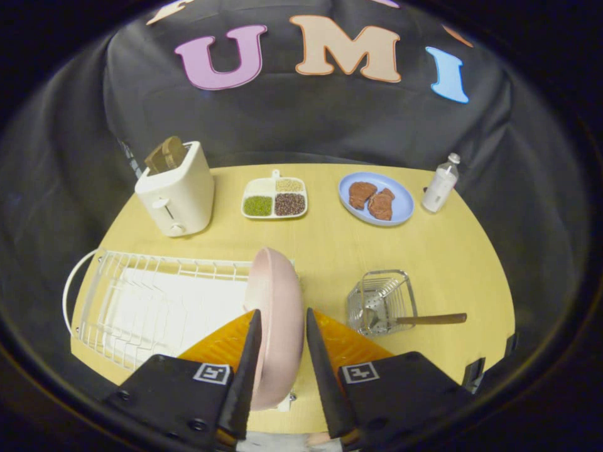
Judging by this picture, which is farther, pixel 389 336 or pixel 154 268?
pixel 154 268

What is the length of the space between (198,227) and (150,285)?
7.48 inches

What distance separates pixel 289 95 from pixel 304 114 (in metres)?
0.093

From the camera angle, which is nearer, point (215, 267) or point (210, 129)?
point (215, 267)

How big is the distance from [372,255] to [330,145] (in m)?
0.496

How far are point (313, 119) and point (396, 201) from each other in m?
0.410

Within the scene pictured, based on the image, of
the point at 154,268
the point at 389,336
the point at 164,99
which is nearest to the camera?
the point at 389,336

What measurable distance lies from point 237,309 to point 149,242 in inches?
12.80

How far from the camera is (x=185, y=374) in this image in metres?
0.048

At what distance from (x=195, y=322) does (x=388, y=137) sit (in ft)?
2.697

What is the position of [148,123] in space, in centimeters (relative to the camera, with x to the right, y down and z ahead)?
(-59.1, -47.8, 53.7)

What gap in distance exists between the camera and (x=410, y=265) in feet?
1.251

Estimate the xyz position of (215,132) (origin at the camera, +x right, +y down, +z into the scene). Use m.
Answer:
(-0.311, -0.401, 0.635)

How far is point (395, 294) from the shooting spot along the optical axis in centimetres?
32.4

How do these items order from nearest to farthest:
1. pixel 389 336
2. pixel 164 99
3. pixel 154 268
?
pixel 389 336 < pixel 154 268 < pixel 164 99

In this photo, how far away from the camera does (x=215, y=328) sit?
28.3 cm

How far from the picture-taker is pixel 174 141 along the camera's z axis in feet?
1.261

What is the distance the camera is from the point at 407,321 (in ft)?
0.708

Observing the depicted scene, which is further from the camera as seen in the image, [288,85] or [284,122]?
[284,122]

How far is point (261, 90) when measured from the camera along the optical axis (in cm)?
51.5

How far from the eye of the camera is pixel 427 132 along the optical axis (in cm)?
57.3

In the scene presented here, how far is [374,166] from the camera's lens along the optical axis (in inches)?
26.34

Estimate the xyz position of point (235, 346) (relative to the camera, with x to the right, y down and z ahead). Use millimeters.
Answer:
(-33, 72, 85)
